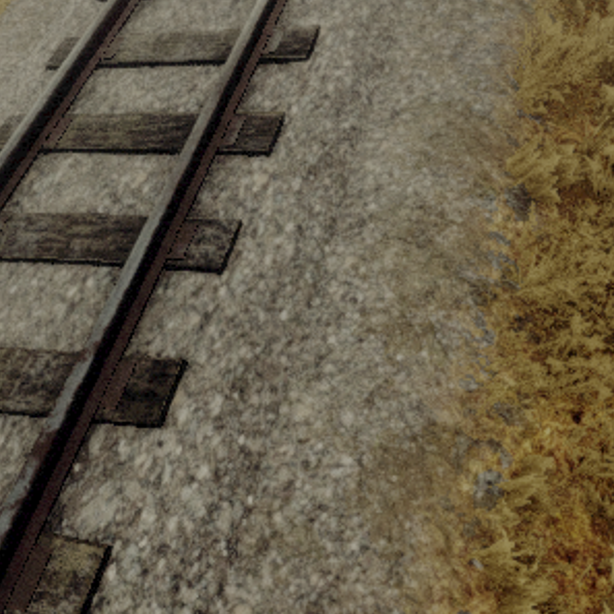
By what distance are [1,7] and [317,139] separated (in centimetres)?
475

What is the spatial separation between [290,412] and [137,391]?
867mm

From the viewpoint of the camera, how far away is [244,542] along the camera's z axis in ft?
11.6

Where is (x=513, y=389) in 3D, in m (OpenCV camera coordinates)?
(1.18, 0.46, 3.65)

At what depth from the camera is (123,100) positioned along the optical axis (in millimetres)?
5575

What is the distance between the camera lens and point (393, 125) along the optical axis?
15.4 ft

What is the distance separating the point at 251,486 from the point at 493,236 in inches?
80.8

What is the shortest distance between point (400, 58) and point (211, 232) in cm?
209

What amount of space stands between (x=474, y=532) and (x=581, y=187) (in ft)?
8.28

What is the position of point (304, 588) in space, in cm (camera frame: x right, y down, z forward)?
(2, 131, 333)

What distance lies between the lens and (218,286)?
4.24 metres

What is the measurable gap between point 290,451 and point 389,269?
3.99 feet

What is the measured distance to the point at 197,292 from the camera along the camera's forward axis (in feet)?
14.0

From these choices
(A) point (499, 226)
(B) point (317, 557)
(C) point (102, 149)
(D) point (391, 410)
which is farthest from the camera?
(C) point (102, 149)

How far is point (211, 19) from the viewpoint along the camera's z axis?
5831 mm

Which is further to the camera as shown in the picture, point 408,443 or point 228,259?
point 228,259

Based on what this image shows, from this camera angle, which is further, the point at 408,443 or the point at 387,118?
the point at 387,118

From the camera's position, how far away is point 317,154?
462 centimetres

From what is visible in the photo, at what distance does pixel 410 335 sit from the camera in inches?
150

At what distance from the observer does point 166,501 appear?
12.0 ft

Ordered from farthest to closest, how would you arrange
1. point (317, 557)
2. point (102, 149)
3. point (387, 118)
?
point (102, 149)
point (387, 118)
point (317, 557)

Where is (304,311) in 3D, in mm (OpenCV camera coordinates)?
(13, 9, 4112)

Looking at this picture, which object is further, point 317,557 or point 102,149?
point 102,149
